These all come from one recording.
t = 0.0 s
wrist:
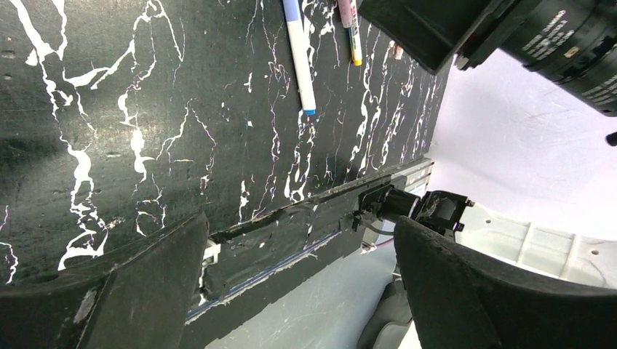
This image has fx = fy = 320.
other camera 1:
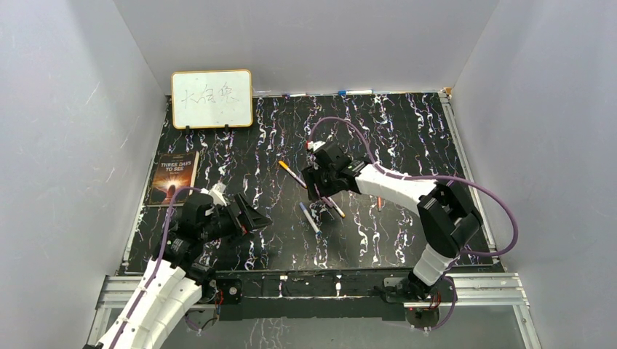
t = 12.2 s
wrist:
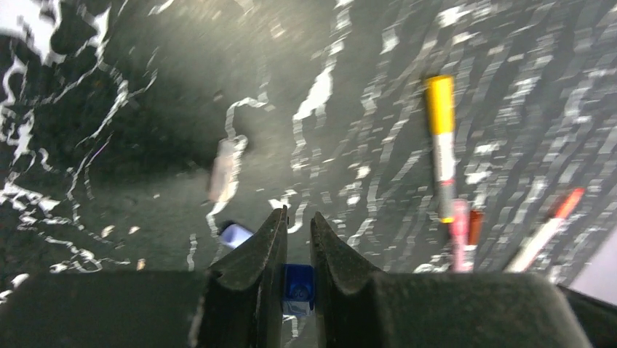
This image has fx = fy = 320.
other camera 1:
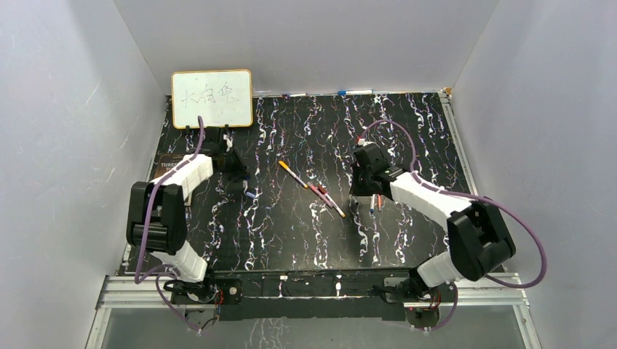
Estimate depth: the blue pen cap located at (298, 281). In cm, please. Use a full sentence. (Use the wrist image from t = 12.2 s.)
Measured from the camera, the blue pen cap located at (298, 281) is 12.1 cm away.
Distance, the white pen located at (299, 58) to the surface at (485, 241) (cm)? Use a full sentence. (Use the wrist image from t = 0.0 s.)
The distance from the white pen located at (299, 58) to the surface at (485, 241) is 37.6 cm.
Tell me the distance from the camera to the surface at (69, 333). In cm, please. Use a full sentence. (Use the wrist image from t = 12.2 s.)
Seen from the camera, the surface at (69, 333) lies at a depth of 3.0 cm.
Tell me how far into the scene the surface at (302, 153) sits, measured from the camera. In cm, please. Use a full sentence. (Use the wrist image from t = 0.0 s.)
Along the camera's viewing axis, the surface at (302, 153) is 34.9 cm out.
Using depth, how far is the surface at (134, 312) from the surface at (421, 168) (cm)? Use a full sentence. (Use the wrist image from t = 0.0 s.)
The distance separating the surface at (134, 312) and the surface at (421, 168) is roughly 73.5 cm.
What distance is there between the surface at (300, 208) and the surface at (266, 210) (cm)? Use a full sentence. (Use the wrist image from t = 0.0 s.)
The surface at (266, 210) lies at a distance from the surface at (300, 208) of about 6.7 cm.
